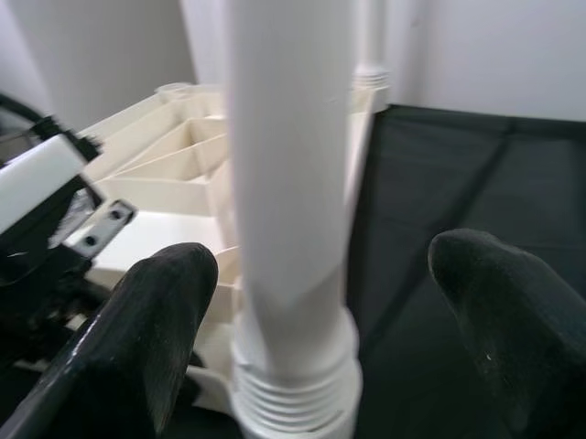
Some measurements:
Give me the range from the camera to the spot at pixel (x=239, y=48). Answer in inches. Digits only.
3.6
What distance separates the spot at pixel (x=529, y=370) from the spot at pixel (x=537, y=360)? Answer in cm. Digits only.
0.3
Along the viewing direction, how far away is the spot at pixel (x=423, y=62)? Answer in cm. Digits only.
55.8
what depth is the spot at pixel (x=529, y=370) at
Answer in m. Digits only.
0.062
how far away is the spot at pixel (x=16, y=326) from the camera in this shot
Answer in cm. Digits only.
13.5
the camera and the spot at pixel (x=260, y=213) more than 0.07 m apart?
yes
